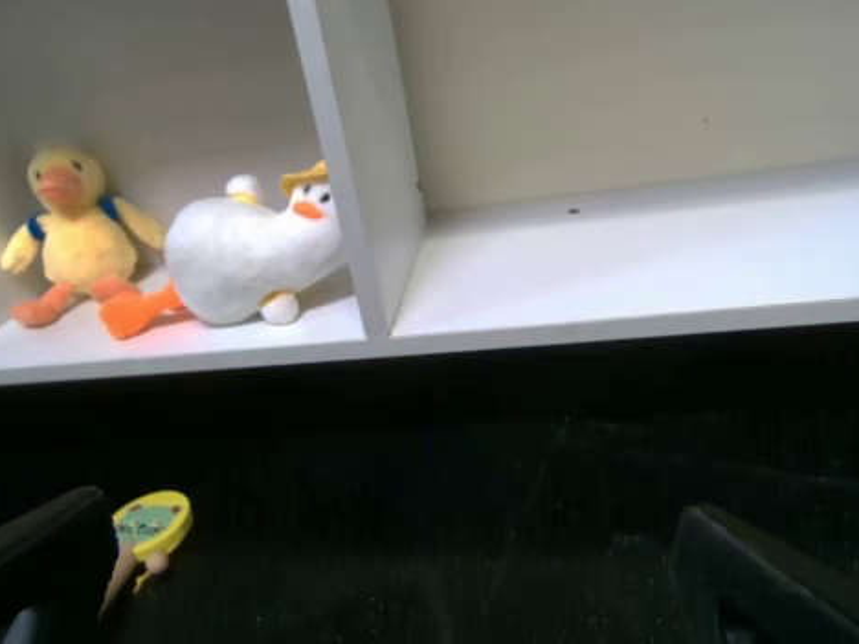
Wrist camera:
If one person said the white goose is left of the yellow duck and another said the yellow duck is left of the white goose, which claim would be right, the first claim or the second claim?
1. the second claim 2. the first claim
1.
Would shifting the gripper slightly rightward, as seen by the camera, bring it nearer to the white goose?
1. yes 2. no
2.
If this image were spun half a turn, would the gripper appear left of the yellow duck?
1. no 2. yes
2.
